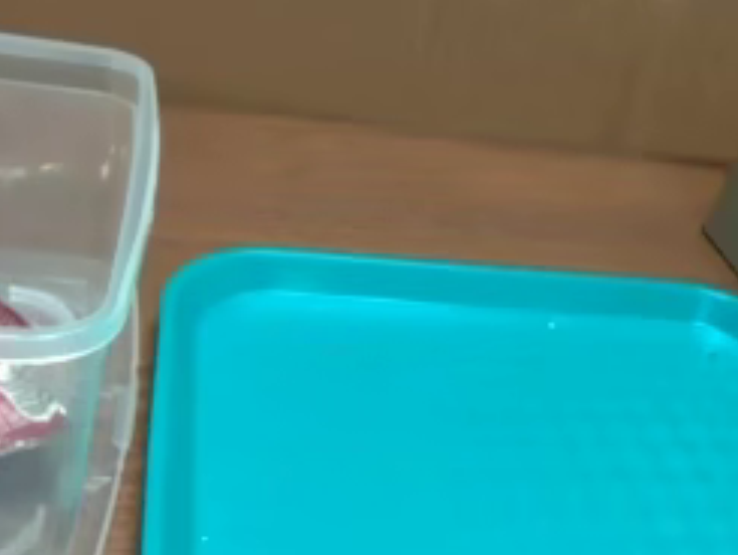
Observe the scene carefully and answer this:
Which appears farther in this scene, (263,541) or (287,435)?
(287,435)

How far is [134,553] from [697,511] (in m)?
0.206

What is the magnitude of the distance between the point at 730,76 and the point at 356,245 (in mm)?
314

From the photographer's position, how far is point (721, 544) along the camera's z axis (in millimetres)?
352

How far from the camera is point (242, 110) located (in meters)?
0.612

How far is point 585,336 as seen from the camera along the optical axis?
17.95 inches

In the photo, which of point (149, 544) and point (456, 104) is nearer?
point (149, 544)

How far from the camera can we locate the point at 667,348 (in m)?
0.458

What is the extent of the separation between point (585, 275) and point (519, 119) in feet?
0.653

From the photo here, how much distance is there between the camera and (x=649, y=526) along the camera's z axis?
35.4 cm

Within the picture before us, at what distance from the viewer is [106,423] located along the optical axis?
1.108ft

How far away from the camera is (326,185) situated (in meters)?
0.549

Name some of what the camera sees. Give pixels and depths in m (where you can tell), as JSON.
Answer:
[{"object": "teal tray", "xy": [510, 517], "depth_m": 0.347}, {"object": "tub wall", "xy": [91, 303]}]

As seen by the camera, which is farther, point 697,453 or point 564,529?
point 697,453

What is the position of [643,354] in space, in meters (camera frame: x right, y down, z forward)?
(0.129, 0.036, 0.451)

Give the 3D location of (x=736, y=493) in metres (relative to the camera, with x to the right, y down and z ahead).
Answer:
(0.147, 0.086, 0.379)

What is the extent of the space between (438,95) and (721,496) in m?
0.334

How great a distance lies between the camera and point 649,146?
2.181 feet
